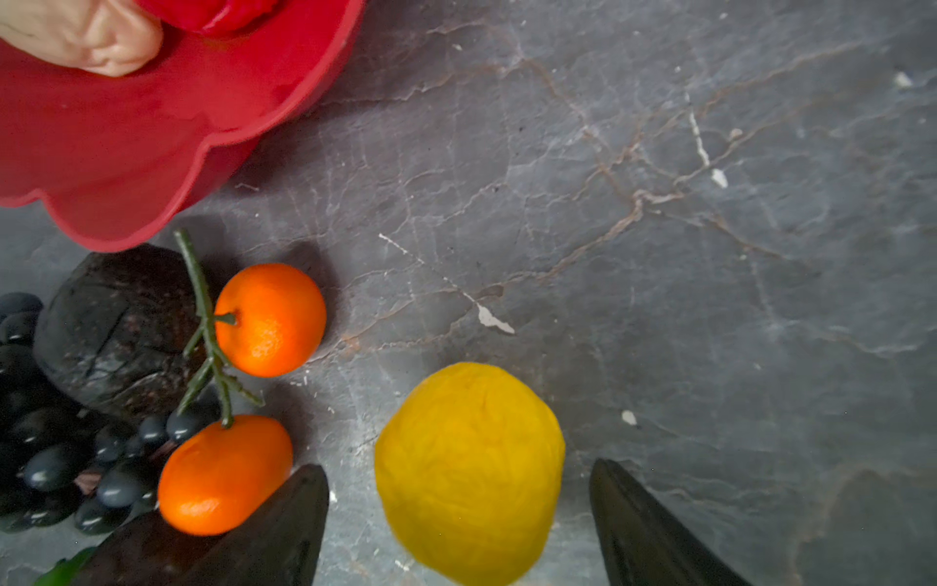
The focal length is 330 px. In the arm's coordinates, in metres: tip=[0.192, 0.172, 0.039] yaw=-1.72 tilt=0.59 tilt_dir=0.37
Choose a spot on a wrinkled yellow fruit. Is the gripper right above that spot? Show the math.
Wrinkled yellow fruit: at (470, 450)
Spot straight below the gripper: (454, 478)
Gap right in the picture ≈ 0.008 m
Gap up in the picture ≈ 0.012 m
Picture right, in the arm's axes = (cos(yaw), sin(yaw)) = (cos(-1.72), sin(-1.72)) = (-0.149, -0.989)
Picture up, in the arm's axes = (-sin(yaw), cos(yaw)) = (0.989, -0.149)
Move = gap right · picture right + gap up · picture up = 0.008 · (-0.149, -0.989) + 0.012 · (0.989, -0.149) = (0.011, -0.010) m
New position = tip + move = (0.192, 0.172) + (0.011, -0.010) = (0.203, 0.162) m
Distance to move = √(0.011² + (-0.010)²) = 0.015 m
Lined up (within 0.02 m)? 0.015 < 0.02, so yes
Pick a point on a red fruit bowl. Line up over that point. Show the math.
Red fruit bowl: at (118, 149)
Spot straight below the gripper: (454, 478)
Gap right in the picture ≈ -0.168 m
Gap up in the picture ≈ 0.117 m
Picture right, in the arm's axes = (cos(yaw), sin(yaw)) = (cos(-1.72), sin(-1.72)) = (-0.149, -0.989)
Picture up, in the arm's axes = (-sin(yaw), cos(yaw)) = (0.989, -0.149)
Move = gap right · picture right + gap up · picture up = -0.168 · (-0.149, -0.989) + 0.117 · (0.989, -0.149) = (0.141, 0.149) m
New position = tip + move = (0.192, 0.172) + (0.141, 0.149) = (0.333, 0.321) m
Distance to move = √(0.141² + 0.149²) = 0.205 m
Lined up before the move (within 0.02 m)? 0.205 ≥ 0.02, so no
